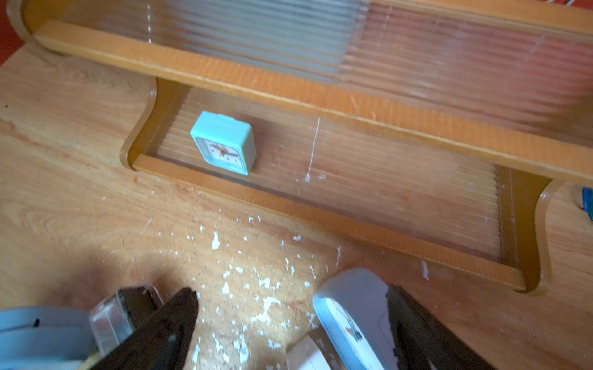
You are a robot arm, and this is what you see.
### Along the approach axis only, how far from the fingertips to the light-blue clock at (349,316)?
About 3.5 cm along the axis.

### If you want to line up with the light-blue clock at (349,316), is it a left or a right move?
That's right.

